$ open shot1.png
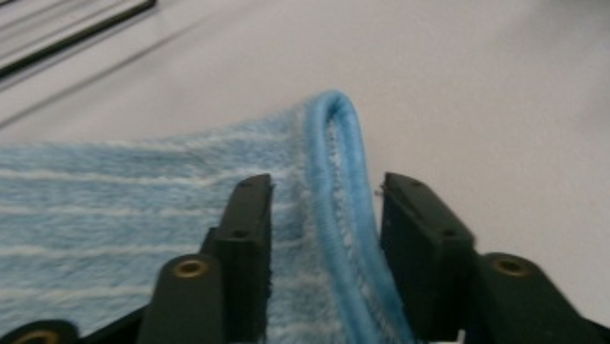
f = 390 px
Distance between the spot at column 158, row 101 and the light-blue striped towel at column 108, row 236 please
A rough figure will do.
0.09 m
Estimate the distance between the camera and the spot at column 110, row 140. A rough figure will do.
0.17 m
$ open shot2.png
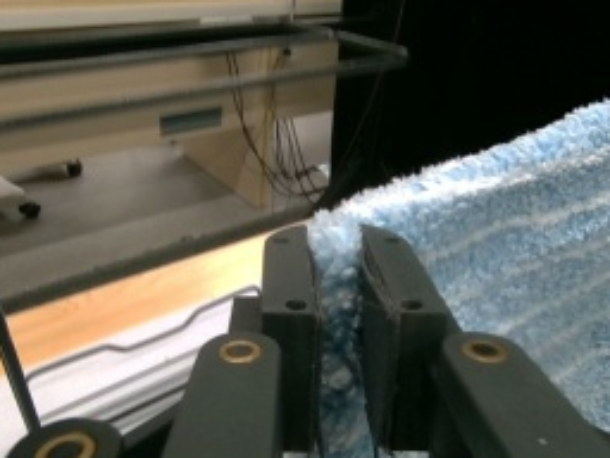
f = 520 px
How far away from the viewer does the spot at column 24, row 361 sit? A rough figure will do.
0.43 m
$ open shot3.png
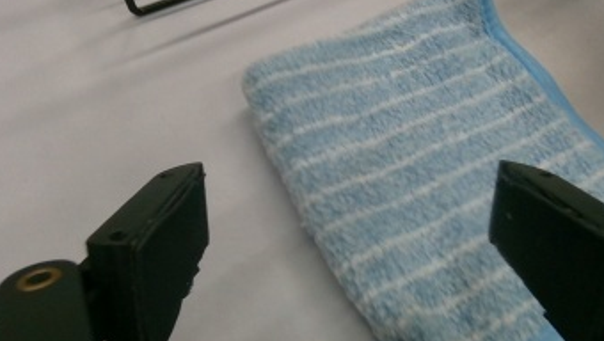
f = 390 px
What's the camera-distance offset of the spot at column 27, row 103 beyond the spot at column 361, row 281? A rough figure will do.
0.03 m
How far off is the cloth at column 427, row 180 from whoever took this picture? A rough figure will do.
0.16 m
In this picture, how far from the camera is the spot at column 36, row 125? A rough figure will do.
0.17 m
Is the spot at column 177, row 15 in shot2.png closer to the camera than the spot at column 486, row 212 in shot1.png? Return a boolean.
false
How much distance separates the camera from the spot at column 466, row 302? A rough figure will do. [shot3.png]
0.14 m
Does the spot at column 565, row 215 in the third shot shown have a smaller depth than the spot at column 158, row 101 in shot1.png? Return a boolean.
true
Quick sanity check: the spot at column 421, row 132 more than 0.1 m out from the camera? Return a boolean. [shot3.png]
true
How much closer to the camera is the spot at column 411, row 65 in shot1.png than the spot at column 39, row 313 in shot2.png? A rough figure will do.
0.26 m
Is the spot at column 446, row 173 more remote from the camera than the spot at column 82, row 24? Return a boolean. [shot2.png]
false
